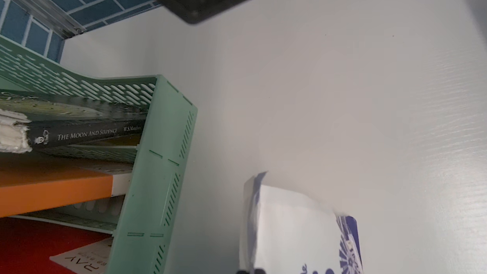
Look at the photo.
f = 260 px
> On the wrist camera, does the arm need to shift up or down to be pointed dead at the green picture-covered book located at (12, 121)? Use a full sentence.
In image space, the end effector points at the green picture-covered book located at (12, 121) after moving up.
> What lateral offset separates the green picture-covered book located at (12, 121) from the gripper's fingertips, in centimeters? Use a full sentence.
The lateral shift required before the jaws line up with the green picture-covered book located at (12, 121) is 15.2 centimetres to the left.
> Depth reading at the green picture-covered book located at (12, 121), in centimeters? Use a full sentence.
The distance from the camera to the green picture-covered book located at (12, 121) is 16.8 centimetres.
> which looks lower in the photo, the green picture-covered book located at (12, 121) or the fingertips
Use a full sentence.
In the photo, the fingertips appear lower than the green picture-covered book located at (12, 121).
